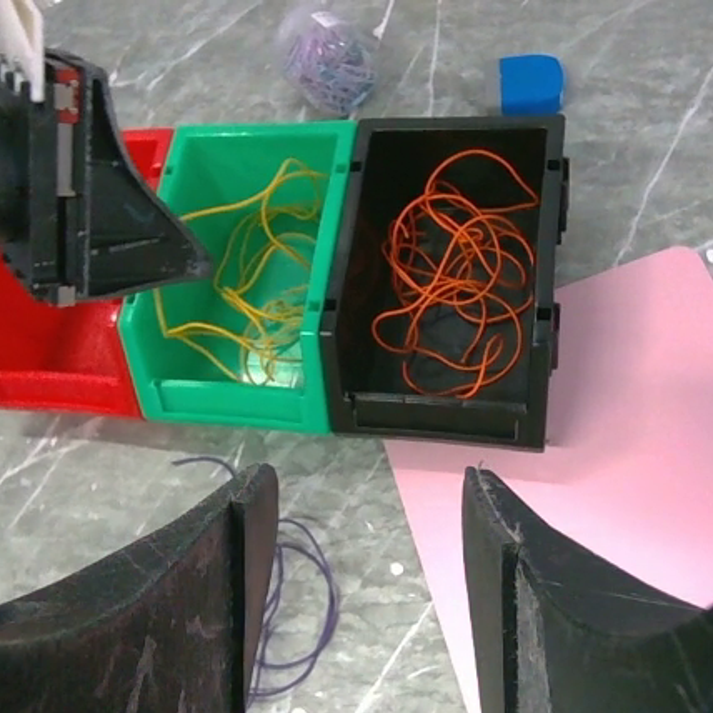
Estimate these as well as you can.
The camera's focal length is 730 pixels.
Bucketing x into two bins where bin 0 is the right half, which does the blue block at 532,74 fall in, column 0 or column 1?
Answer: column 0
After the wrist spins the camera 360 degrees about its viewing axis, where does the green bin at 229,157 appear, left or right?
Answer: left
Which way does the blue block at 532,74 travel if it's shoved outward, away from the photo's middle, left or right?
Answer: right
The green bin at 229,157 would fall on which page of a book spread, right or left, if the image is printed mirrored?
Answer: right
